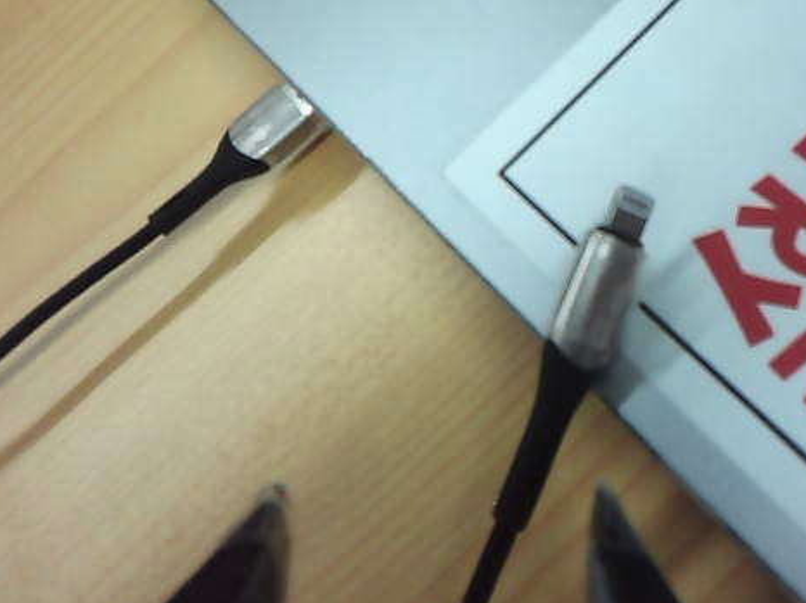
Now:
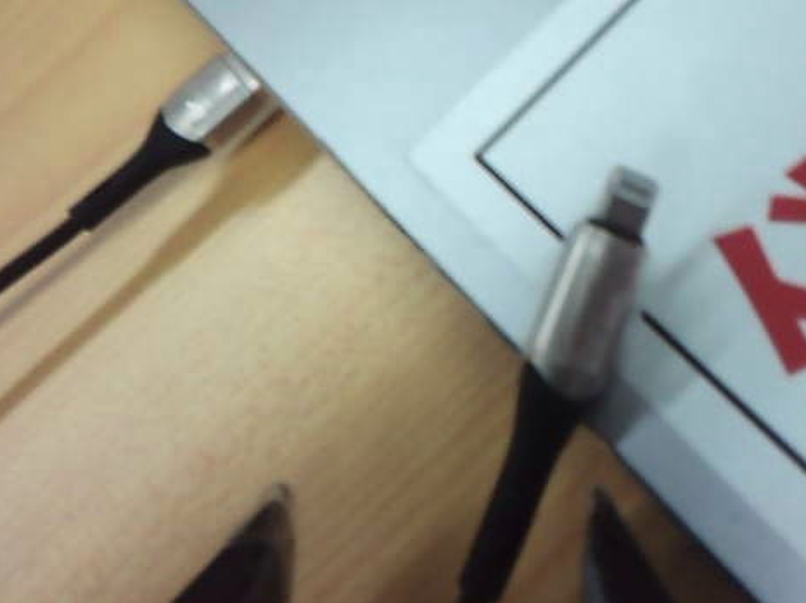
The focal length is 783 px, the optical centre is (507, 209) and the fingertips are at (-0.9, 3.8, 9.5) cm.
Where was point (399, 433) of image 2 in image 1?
[432, 403]
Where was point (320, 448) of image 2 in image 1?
[365, 417]
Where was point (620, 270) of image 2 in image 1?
[623, 267]
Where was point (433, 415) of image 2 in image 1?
[462, 388]
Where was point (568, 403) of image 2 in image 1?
[581, 372]
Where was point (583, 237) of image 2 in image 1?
[593, 241]
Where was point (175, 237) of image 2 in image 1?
[237, 240]
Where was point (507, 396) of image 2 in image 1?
[527, 369]
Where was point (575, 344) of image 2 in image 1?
[586, 326]
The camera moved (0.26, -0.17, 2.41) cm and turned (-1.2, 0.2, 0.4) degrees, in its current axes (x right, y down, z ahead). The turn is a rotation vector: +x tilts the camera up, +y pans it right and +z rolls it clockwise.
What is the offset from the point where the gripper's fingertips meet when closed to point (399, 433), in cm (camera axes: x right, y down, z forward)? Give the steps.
In image 1: (432, 403)
Lens distortion: small
With the camera's turn undone = (432, 403) rotated by (1.2, -0.2, -0.4) degrees = (431, 386)
Shift in y = 386 - 433 = -47 px
Pixels from centre = 386 - 209 = 177 px
Depth = (focal length × move down - pixels from centre × move ahead) / shift = (783 × (-0.17) - 177 × 2.41) / (-47) = (-133.11 - 426.57) / (-47) = -559.68 / (-47) = 11.9 cm
Right of the camera = (x - centre x) × depth / focal length = (399 - 507) × 11.9 / 783 = -1.6 cm
Down from the camera = (y - centre y) × depth / focal length = (433 - 209) × 11.9 / 783 = 3.4 cm
From the fingertips = (right, down, depth) - fingertips = (-1.6, 3.4, 11.9) - (-0.9, 3.8, 9.5) = (-0.7, -0.4, 2.4) cm
If I closed now, would that point be between the fingertips? no
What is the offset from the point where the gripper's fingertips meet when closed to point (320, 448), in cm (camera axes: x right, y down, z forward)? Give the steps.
In image 1: (365, 417)
Lens distortion: small
With the camera's turn undone = (365, 417) rotated by (1.2, -0.2, -0.4) degrees = (364, 401)
Shift in y = 401 - 448 = -47 px
Pixels from centre = 401 - 209 = 192 px
Depth = (focal length × move down - pixels from centre × move ahead) / shift = (783 × (-0.17) - 192 × 2.41) / (-47) = (-133.11 - 462.72) / (-47) = -595.83 / (-47) = 12.7 cm
Right of the camera = (x - centre x) × depth / focal length = (320 - 507) × 12.7 / 783 = -3.0 cm
Down from the camera = (y - centre y) × depth / focal length = (448 - 209) × 12.7 / 783 = 3.9 cm
From the fingertips = (right, down, depth) - fingertips = (-3.0, 3.9, 12.7) - (-0.9, 3.8, 9.5) = (-2.1, 0.1, 3.2) cm
If I closed now, would that point be between the fingertips? no
